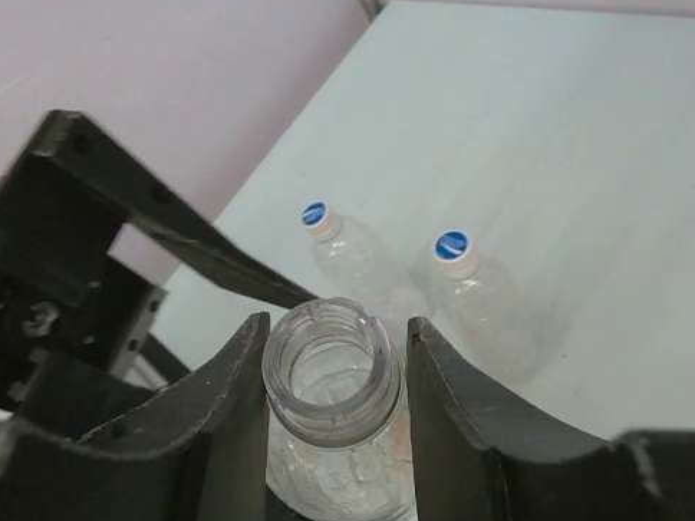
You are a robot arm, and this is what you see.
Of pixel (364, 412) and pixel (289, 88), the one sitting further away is pixel (289, 88).
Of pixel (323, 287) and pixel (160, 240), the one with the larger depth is pixel (323, 287).
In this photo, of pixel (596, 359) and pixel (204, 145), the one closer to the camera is pixel (596, 359).
